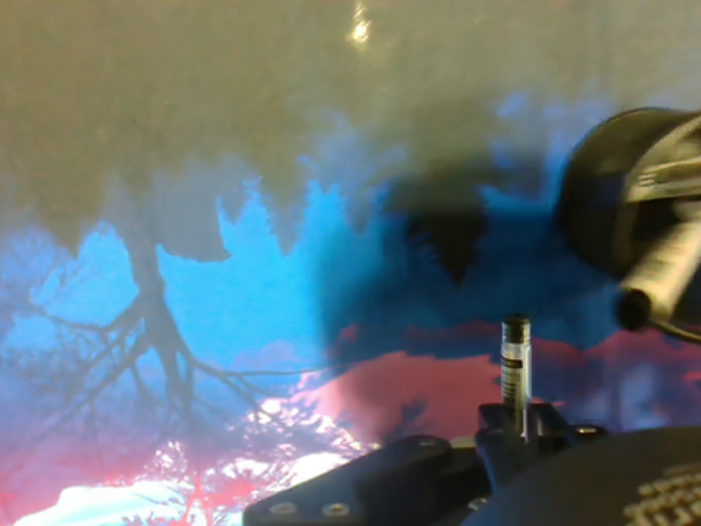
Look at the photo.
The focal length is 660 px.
Question: Can you measure the spot at <219, 222> to the spot at <15, 98>?
(1) 4 centimetres (2) 18 centimetres (3) 11 centimetres (4) 7 centimetres
Answer: 3

Question: the depth at the spot at <387, 344>?
(1) 35 centimetres (2) 20 centimetres
Answer: 1

Question: How far back from the lens is the spot at <54, 84>?
(1) 59 centimetres (2) 33 centimetres
Answer: 2

Question: Measure how far the spot at <54, 84> and the spot at <72, 247> are from each other.
(1) 15 centimetres (2) 8 centimetres
Answer: 2

Question: What's the distance to the spot at <219, 222> from the camera position?
(1) 20 centimetres (2) 12 centimetres (3) 7 centimetres (4) 34 centimetres
Answer: 4

Question: Hey, which is nearer the camera, the spot at <72, 247> or the spot at <612, 28>?
(1) the spot at <72, 247> (2) the spot at <612, 28>
Answer: 2

Question: More than 20 centimetres between the camera and the spot at <156, 424>?
(1) No (2) Yes
Answer: 2

Question: What is the distance between the camera and the spot at <15, 98>?
(1) 19 centimetres (2) 33 centimetres (3) 57 centimetres
Answer: 2

